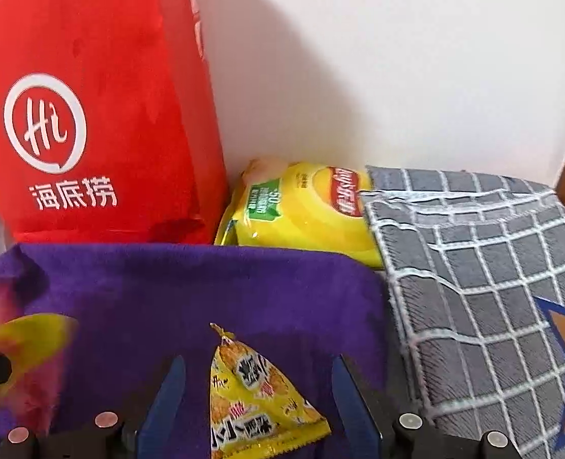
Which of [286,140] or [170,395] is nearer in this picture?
[170,395]

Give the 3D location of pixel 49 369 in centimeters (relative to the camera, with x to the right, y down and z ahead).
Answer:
(-14.9, 8.4, 14.3)

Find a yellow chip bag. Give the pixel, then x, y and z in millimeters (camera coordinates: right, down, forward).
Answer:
[303, 208], at (17, -17, 259)

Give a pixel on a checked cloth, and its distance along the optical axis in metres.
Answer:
[481,290], 0.211 metres

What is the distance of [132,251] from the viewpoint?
0.236m

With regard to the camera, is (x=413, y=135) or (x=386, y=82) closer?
(x=386, y=82)

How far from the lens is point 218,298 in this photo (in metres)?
0.231

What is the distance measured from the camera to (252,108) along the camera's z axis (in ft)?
0.944

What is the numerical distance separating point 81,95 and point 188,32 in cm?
8.2

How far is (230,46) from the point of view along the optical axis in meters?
0.246

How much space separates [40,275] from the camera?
24.2 centimetres

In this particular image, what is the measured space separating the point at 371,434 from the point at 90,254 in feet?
0.856

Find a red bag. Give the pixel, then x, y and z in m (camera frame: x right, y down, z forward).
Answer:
[90, 112], at (-0.121, -0.082, 0.166)

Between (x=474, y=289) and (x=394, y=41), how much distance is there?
0.741ft

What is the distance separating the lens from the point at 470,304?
0.201 meters

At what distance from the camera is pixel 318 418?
15.4cm

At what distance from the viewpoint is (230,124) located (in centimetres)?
29.7

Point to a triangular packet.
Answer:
[252,406]

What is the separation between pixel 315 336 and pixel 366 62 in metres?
0.243

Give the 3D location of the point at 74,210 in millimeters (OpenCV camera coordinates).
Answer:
(-173, -23, 222)

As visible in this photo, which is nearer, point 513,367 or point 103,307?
point 513,367
